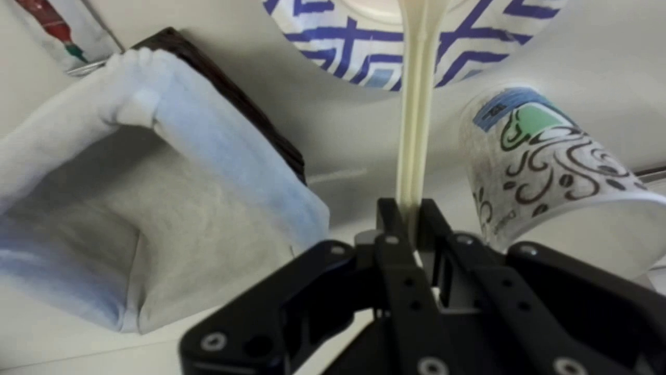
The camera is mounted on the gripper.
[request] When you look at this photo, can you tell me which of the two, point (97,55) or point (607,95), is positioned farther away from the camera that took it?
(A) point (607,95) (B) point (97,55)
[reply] A
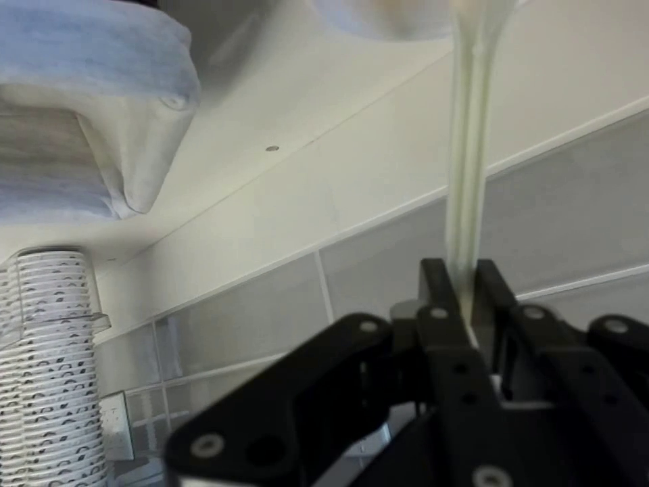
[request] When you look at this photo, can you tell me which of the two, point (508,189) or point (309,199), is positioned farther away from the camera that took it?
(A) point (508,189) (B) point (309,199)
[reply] B
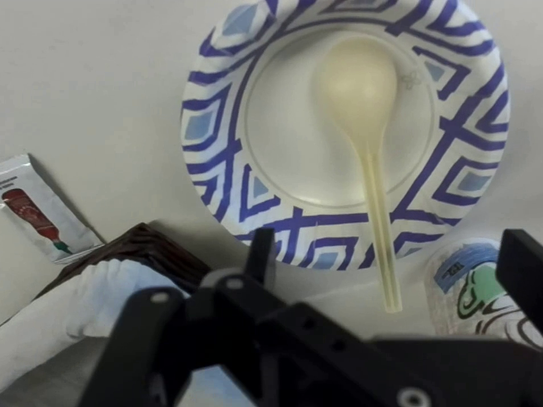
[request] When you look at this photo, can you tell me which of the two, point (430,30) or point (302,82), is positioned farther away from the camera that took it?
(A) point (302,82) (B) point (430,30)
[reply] A
